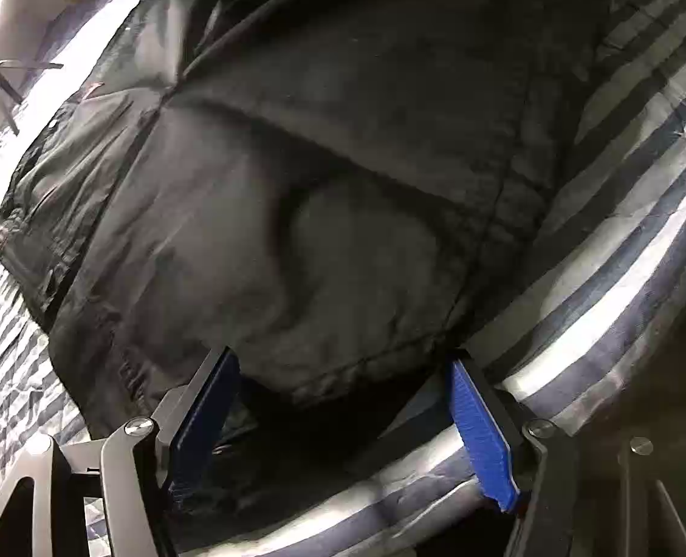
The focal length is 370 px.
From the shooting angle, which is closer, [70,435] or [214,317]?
[214,317]

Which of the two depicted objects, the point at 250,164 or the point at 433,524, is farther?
the point at 250,164

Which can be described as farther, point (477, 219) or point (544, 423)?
point (477, 219)

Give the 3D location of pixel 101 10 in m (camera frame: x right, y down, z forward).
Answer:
(-0.539, -0.583, 0.541)

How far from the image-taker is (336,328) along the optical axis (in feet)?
0.41

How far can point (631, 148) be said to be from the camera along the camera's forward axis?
11.7cm

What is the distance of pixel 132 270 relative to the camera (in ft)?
0.56

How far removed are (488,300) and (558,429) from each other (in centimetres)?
5.7

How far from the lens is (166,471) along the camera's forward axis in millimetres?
69

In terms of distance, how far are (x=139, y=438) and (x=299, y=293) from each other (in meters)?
0.08

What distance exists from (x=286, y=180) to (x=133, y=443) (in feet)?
0.38

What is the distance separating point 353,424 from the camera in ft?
0.40

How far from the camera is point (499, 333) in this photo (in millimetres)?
120

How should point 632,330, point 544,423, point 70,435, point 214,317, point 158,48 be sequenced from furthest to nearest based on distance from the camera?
point 158,48 > point 70,435 > point 214,317 > point 632,330 > point 544,423

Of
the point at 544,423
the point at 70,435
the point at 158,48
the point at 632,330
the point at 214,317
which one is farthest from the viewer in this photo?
the point at 158,48

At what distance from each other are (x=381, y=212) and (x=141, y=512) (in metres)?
0.12

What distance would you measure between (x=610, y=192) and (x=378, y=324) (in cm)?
10.4

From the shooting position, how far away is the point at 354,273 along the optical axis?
0.13 meters

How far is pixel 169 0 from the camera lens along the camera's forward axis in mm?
281

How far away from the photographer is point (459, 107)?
13.6 cm

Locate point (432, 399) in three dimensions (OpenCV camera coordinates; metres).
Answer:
(0.029, 0.040, 0.117)

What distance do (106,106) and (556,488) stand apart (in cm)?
36.0

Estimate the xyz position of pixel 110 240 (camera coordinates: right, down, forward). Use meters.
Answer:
(-0.134, -0.020, 0.187)
